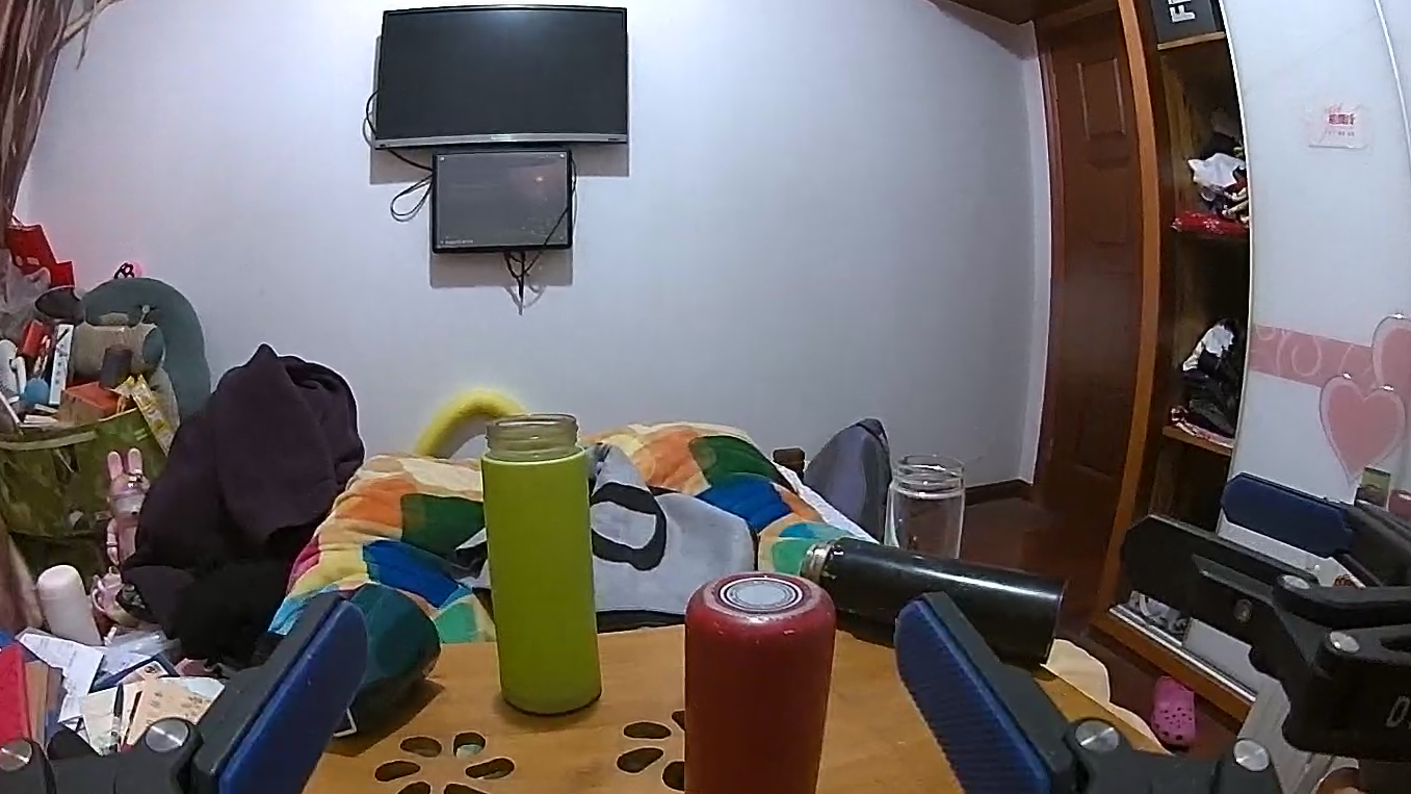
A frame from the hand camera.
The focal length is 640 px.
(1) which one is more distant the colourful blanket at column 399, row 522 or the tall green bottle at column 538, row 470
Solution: The colourful blanket
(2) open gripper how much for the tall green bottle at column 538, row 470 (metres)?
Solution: Roughly 0.060 m
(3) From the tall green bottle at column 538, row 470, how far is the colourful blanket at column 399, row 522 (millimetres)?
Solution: Roughly 615 mm
